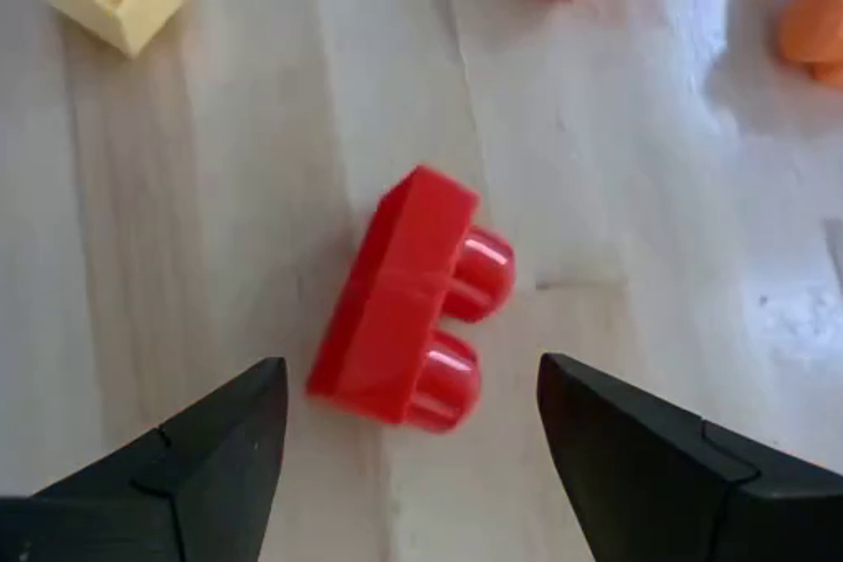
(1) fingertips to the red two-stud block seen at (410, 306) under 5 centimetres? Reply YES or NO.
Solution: YES
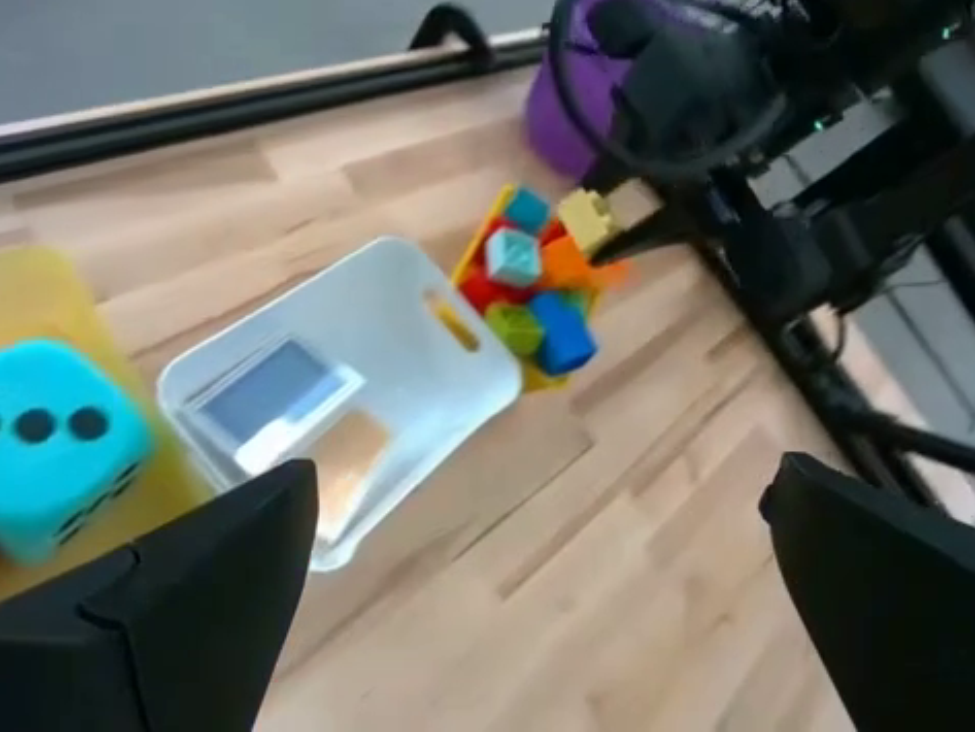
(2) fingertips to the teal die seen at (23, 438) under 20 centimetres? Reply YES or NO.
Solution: NO
